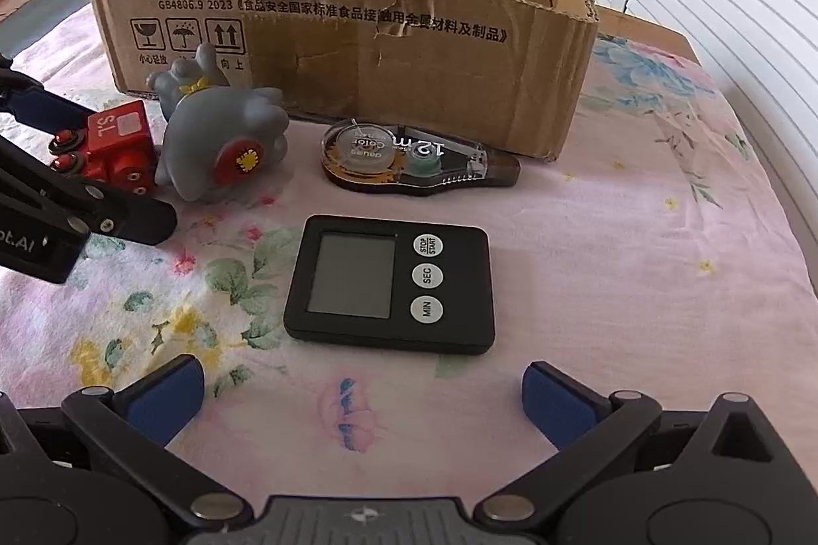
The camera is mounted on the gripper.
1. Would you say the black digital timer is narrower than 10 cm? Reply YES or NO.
YES
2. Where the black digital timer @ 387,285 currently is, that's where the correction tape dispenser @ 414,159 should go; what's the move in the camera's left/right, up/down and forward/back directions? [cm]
1.4 cm to the left, then 5.0 cm down, then 4.1 cm back
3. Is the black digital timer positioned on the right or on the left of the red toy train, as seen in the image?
Right
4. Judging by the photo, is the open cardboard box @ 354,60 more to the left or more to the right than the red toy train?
Right
